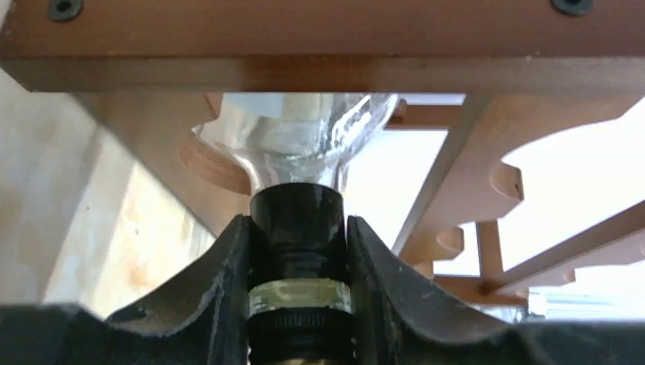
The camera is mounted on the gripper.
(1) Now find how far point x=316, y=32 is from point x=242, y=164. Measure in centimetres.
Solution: 5.5
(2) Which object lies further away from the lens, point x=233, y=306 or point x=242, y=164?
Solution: point x=242, y=164
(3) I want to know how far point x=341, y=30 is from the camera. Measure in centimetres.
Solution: 9.3
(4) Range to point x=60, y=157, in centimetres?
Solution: 12.2
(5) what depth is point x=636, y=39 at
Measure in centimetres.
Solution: 9.1
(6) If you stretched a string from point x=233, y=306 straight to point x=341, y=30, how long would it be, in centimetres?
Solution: 5.8
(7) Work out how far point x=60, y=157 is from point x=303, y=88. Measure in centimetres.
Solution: 7.3
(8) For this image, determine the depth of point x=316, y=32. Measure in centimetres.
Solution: 9.3
